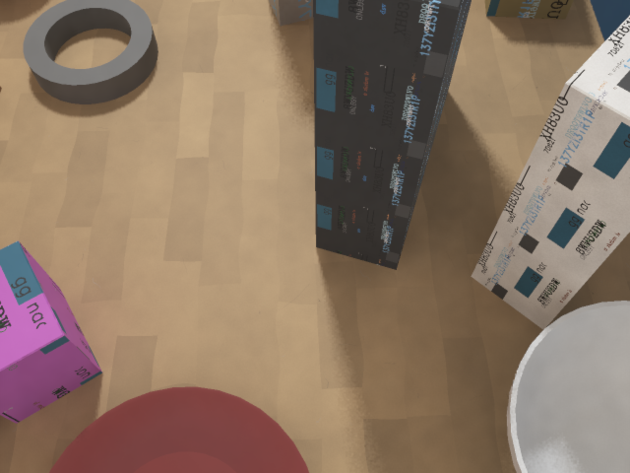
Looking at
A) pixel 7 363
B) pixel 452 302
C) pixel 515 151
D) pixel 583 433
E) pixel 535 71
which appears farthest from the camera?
pixel 535 71

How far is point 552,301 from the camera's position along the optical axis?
1.322 feet

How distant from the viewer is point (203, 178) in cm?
50.1

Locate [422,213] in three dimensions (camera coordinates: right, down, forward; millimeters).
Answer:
(84, -18, 483)

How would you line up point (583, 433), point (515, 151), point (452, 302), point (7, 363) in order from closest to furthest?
point (7, 363) → point (583, 433) → point (452, 302) → point (515, 151)

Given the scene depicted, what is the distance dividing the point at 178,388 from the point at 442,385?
17.4 centimetres

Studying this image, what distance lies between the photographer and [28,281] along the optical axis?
0.375m

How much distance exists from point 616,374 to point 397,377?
0.470 feet

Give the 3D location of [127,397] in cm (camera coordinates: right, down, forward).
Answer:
(-12.5, 10.8, 41.4)

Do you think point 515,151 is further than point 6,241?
Yes

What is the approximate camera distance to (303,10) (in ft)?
1.899

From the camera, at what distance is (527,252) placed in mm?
387

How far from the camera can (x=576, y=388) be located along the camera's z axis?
40.7 cm

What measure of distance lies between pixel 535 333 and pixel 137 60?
390mm

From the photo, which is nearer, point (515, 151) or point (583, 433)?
point (583, 433)

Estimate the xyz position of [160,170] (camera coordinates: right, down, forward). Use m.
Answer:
(-0.126, -0.053, 0.505)

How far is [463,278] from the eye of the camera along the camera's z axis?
0.455 m

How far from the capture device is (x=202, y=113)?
53.4 cm

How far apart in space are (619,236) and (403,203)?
122 millimetres

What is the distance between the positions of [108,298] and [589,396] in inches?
13.32

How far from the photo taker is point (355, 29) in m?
0.277

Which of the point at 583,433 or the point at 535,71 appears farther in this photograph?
the point at 535,71

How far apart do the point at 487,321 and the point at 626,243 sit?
0.130 meters
